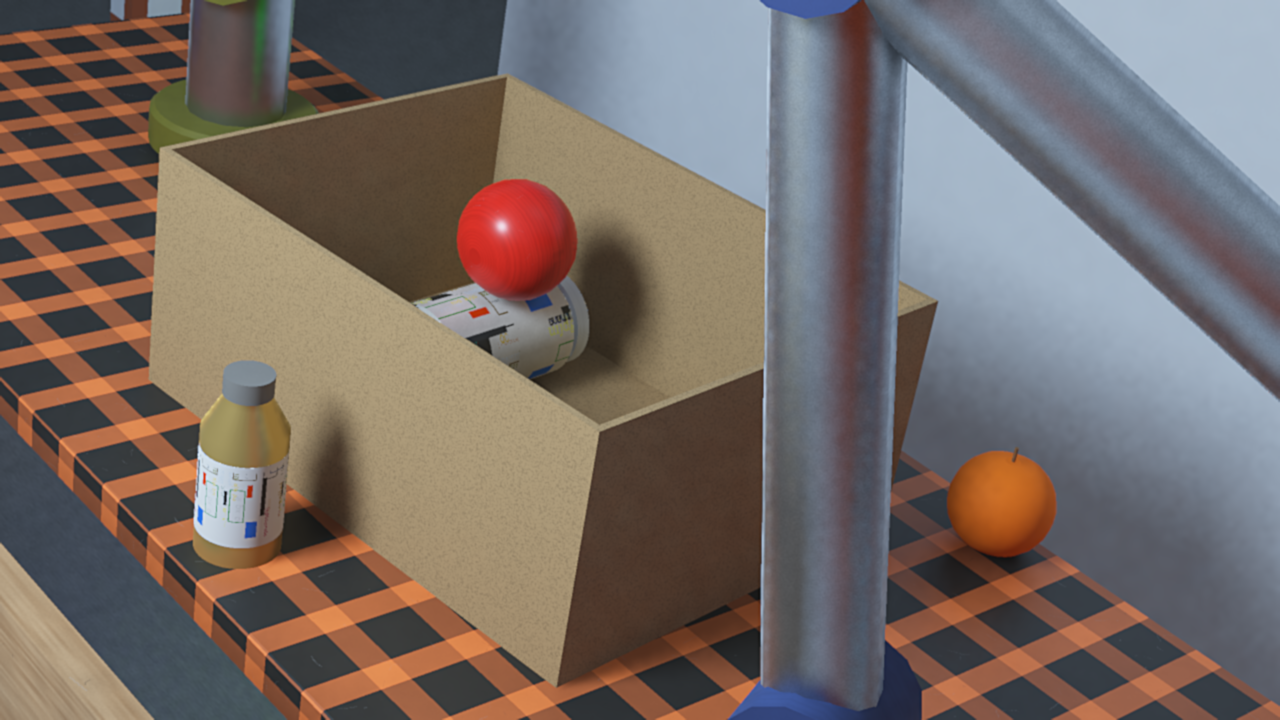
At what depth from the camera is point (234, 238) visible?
1.308 metres

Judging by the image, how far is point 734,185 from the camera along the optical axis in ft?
6.789

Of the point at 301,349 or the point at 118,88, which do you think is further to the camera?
the point at 118,88

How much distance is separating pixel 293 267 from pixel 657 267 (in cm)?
30.2

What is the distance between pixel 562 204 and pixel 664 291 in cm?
11.3

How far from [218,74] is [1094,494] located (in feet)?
2.652

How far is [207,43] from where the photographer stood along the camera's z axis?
1.690 meters

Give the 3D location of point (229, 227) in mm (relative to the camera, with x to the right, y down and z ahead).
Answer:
(-254, -82, 1309)

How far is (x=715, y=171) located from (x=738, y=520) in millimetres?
872

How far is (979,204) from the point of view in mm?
1833

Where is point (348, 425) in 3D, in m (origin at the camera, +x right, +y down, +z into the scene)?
(-0.175, 0.039, 1.273)

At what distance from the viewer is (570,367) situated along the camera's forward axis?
4.984ft

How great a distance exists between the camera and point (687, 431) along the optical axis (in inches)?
46.36

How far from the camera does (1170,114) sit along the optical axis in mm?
850

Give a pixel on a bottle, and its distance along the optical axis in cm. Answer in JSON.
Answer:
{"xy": [242, 471], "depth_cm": 121.6}

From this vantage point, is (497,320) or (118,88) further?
(118,88)

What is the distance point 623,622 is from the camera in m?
1.218

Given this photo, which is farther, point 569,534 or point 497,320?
point 497,320
